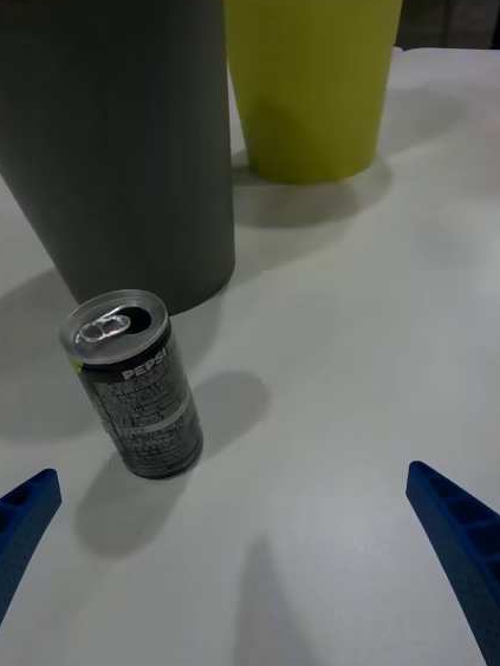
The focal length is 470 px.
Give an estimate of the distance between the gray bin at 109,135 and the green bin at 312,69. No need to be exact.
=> 261mm
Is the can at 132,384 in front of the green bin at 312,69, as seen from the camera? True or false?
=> true
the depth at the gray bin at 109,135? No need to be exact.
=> 271mm
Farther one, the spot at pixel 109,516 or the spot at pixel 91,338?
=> the spot at pixel 109,516
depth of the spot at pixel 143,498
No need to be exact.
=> 266mm
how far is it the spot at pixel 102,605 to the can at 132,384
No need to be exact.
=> 114mm
